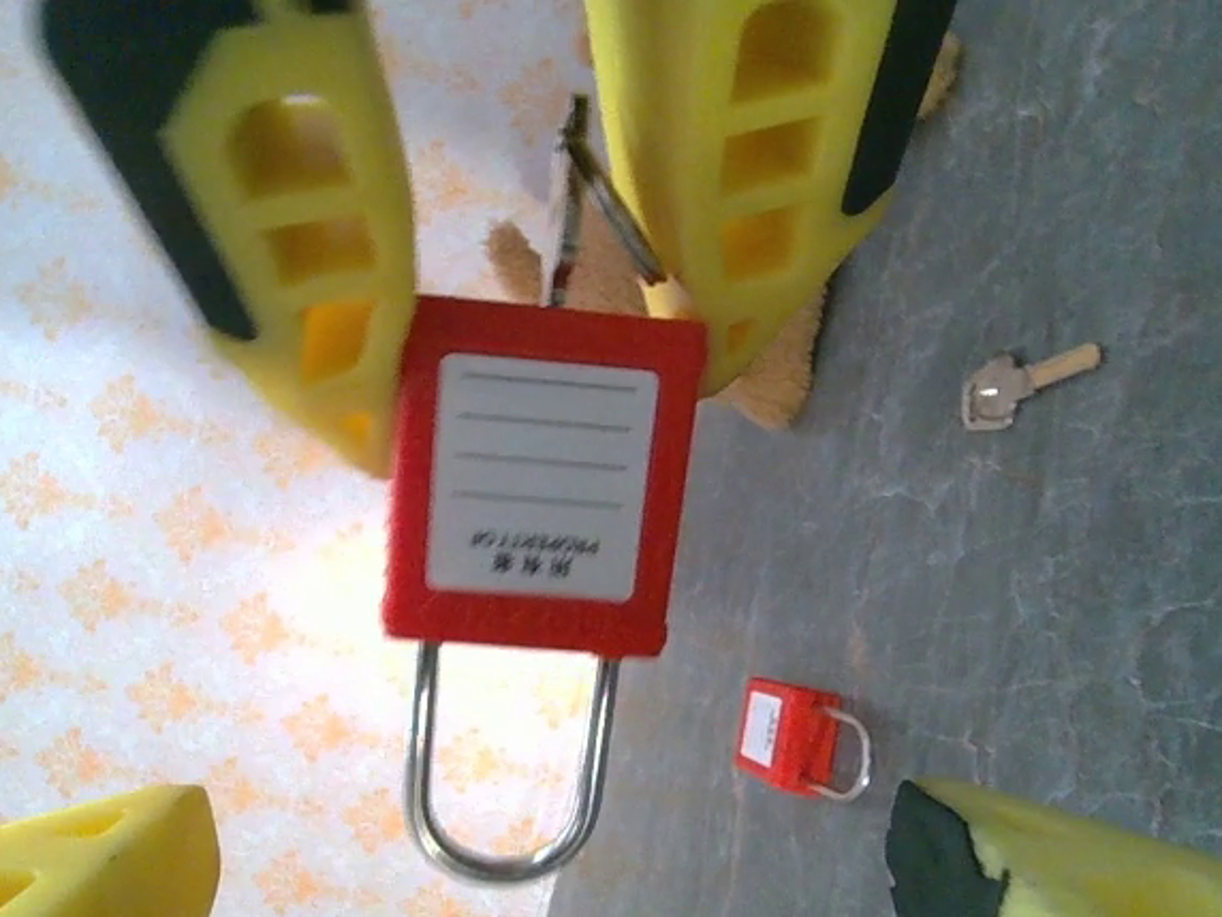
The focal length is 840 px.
### In relation to the key at 1003,383, is the teddy bear at 770,394 right or left in the image?
Left.

### If the teddy bear at 770,394 stays put, does the key at 1003,383 need a nudge closer to the camera or farther from the camera to meet it?
Farther.

### Moving the key at 1003,383 horizontally to reach the red padlock at 789,721: right or left?
Left.

